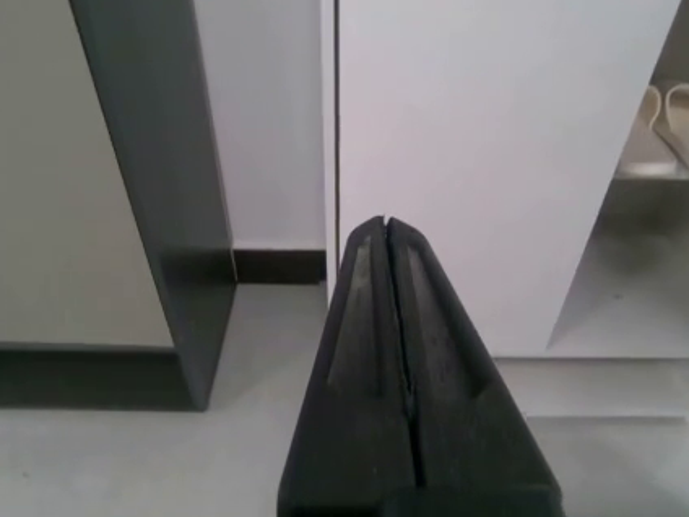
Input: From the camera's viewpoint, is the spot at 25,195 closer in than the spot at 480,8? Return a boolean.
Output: false
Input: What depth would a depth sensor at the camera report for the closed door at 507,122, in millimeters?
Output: 419
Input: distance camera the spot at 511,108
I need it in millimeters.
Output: 411
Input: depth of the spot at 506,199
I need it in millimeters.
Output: 466
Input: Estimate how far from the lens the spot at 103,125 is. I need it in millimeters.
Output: 429
